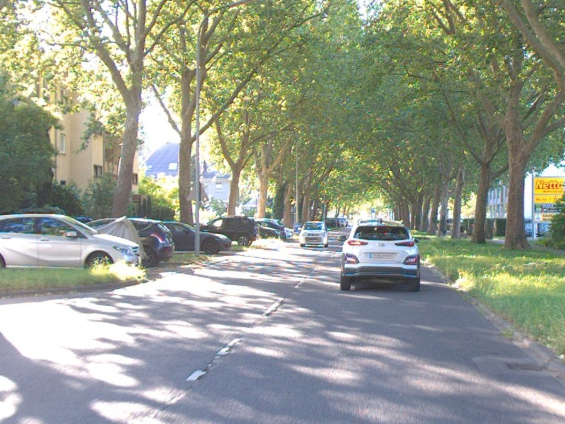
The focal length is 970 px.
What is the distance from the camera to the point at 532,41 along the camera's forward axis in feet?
97.4

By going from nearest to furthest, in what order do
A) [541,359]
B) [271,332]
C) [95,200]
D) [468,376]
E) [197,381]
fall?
[197,381]
[468,376]
[541,359]
[271,332]
[95,200]

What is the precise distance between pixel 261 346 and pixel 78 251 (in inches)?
552

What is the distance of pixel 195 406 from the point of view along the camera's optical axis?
830 cm

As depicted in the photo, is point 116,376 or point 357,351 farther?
point 357,351

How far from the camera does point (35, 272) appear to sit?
23.3 meters

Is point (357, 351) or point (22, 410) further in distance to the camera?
point (357, 351)

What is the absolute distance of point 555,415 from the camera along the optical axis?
7954mm

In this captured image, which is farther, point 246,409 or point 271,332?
point 271,332

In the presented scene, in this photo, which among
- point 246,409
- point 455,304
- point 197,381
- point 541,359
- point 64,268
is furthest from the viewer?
point 64,268

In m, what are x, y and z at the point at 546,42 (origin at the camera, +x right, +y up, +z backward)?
(7.60, 4.65, -27.27)

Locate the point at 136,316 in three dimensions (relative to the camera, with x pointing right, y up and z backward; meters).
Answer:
(-2.36, -1.61, -15.97)

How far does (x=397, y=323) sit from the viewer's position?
15286 millimetres

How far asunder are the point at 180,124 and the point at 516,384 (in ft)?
156

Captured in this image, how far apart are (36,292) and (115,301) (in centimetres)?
195

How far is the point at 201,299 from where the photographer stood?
1922 cm

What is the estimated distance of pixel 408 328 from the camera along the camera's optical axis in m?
14.6

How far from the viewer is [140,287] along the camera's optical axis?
22328mm

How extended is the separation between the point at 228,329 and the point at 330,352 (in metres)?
2.89

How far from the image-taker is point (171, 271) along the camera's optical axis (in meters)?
29.4

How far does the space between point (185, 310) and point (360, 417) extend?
9.41m

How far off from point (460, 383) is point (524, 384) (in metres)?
0.64

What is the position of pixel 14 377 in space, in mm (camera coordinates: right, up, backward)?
(-2610, -1548, -9736)
